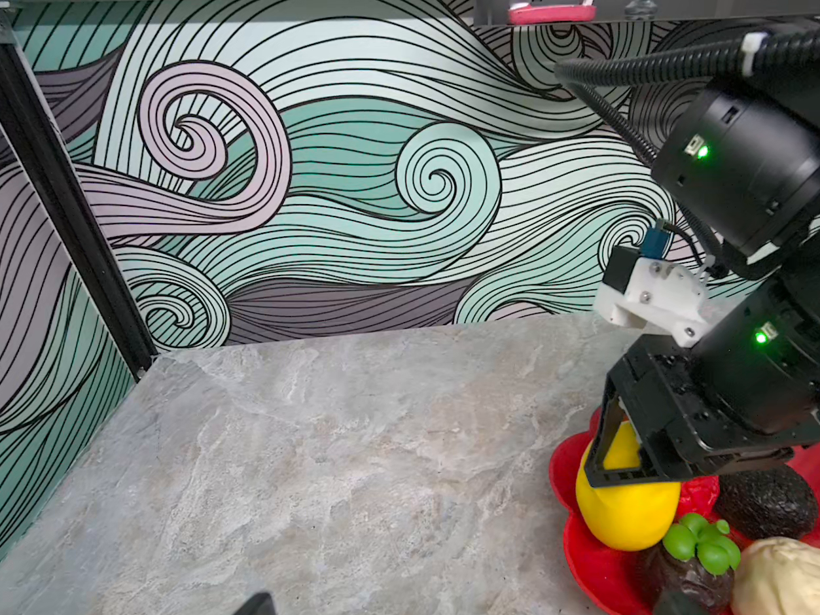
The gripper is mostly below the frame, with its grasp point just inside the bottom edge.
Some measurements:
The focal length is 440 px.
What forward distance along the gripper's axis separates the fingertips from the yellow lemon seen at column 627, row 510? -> Approximately 5.9 inches.
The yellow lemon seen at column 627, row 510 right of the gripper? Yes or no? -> yes
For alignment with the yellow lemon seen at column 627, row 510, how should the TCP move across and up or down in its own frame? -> 4.3 inches right / 4.9 inches down.
